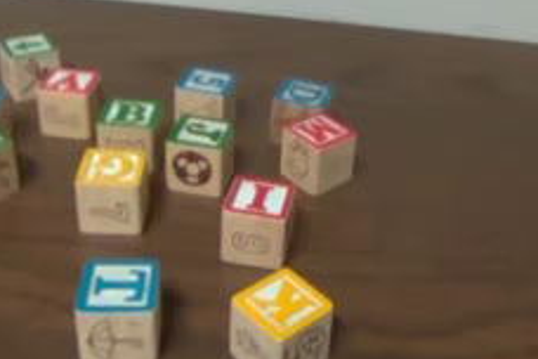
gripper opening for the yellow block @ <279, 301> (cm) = 2.9
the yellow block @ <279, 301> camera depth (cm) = 30.5
